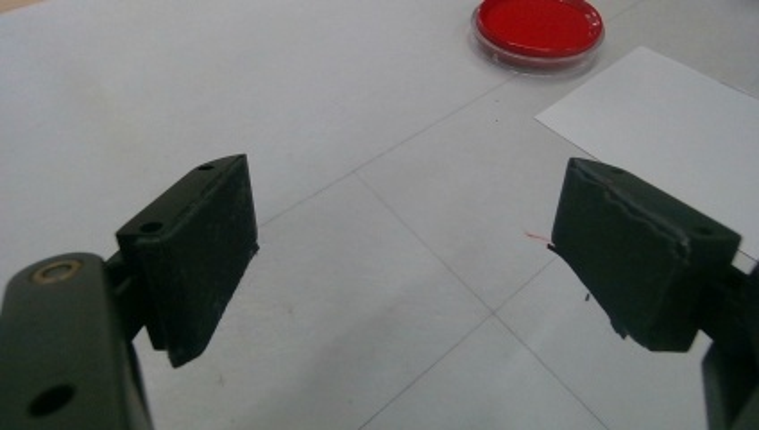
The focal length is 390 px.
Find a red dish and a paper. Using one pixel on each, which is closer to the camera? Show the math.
Red dish: pixel (539, 29), depth ≈ 23.7 cm
Paper: pixel (668, 126), depth ≈ 20.3 cm
Depths: 20.3 < 23.7
Closer to the camera: paper
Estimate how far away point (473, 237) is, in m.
0.168
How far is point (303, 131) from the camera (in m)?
0.208
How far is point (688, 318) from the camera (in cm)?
6.9
